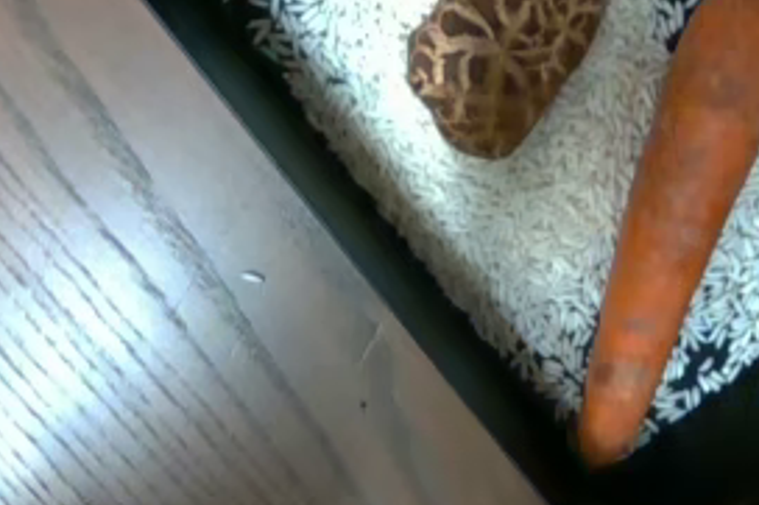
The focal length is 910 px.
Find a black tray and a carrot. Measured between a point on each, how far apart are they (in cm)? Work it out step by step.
Black tray: pixel (729, 464), depth ≈ 26.2 cm
Carrot: pixel (735, 51), depth ≈ 22.1 cm
Gap in the image plane ≈ 11.0 cm
Depth gap = 26.2 − 22.1 = 4.1 cm
Distance = √(gap in the image plane² + depth gap²) = √(11.0² + 4.1²) = 11.7 cm
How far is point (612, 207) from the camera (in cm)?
25.5
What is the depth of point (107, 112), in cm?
24.9
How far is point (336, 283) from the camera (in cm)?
26.1
